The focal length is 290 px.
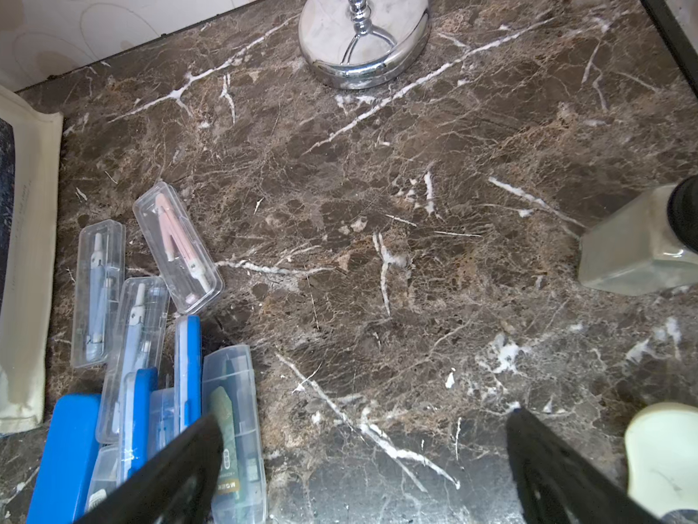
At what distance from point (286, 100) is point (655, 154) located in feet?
1.143

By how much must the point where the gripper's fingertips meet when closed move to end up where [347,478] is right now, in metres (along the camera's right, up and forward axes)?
(-0.006, -0.107, 0.134)

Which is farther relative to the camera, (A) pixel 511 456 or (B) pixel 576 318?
(B) pixel 576 318

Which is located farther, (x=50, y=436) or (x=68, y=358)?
(x=68, y=358)

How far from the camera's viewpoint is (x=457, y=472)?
0.213 m

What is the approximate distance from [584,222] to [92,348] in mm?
458

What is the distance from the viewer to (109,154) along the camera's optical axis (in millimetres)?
372

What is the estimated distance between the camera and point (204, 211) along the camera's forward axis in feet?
1.051

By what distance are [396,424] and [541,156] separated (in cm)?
24.5

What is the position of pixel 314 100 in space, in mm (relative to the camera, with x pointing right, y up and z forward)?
(-37, 164, 321)

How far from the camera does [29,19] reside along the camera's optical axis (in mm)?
400

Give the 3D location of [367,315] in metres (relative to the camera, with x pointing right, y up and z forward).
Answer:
(0.017, -0.043, 0.254)

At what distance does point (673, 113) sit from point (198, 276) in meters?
0.442

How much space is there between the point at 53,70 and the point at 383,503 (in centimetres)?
68.2

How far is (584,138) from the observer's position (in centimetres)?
24.6

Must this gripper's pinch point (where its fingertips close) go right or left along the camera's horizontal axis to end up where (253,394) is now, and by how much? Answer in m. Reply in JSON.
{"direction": "left", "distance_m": 0.085}

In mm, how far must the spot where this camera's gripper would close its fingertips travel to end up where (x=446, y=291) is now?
169

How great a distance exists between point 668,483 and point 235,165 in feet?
1.394

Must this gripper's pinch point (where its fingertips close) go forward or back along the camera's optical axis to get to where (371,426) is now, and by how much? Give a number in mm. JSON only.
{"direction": "forward", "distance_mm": 138}

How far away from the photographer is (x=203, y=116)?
35.2cm

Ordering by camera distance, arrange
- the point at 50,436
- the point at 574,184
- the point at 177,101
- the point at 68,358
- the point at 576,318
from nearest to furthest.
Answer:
the point at 576,318 < the point at 574,184 < the point at 50,436 < the point at 68,358 < the point at 177,101

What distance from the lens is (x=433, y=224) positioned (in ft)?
0.850

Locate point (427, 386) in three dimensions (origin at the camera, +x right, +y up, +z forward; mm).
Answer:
(63, -92, 230)

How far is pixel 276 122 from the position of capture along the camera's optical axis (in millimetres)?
325

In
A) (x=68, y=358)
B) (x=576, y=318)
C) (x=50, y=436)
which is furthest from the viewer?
(x=68, y=358)

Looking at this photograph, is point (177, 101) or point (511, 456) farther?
point (177, 101)

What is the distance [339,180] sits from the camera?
29.1cm
